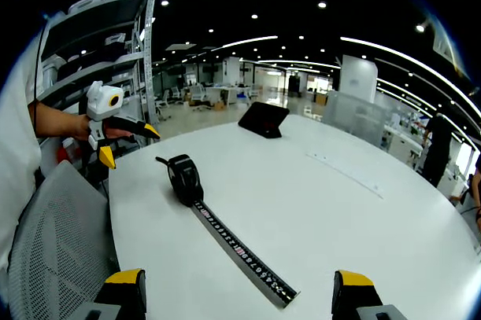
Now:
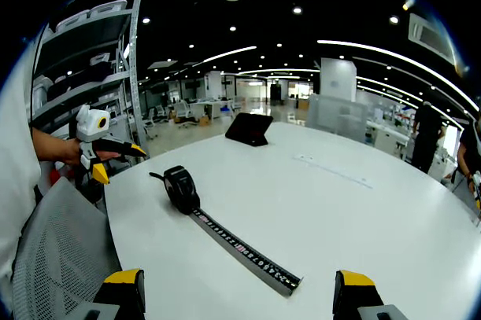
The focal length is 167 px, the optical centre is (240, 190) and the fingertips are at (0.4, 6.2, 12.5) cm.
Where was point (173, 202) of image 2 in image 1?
[176, 192]
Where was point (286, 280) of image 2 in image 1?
[282, 291]
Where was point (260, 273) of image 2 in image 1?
[257, 281]
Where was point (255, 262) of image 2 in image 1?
[253, 268]
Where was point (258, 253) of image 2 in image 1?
[257, 258]
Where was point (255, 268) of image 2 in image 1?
[252, 275]
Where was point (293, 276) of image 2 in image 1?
[290, 288]
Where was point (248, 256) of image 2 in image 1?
[246, 261]
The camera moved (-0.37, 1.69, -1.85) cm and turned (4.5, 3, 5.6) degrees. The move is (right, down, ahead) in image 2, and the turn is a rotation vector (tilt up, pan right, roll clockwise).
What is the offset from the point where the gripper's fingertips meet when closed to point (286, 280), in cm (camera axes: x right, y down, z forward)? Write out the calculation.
In image 1: (282, 291)
Lens distortion: too large to triangulate
Depth by eye ~ 18.9 cm
Right of the camera ~ 6.0 cm
Down from the camera ~ 11.8 cm
Offset = (right, down, depth) - fingertips = (6.0, 11.8, 18.9) - (0.4, 6.2, 12.5) = (5.6, 5.6, 6.4) cm
Between the fingers? no
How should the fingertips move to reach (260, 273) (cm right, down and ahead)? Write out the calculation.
In image 1: (257, 281)
Lens distortion: too large to triangulate
Depth by eye ~ 20.5 cm
Right of the camera ~ 2.8 cm
Down from the camera ~ 11.3 cm
Offset = (right, down, depth) - fingertips = (2.8, 11.3, 20.5) - (0.4, 6.2, 12.5) = (2.4, 5.1, 8.0) cm
Between the fingers? no
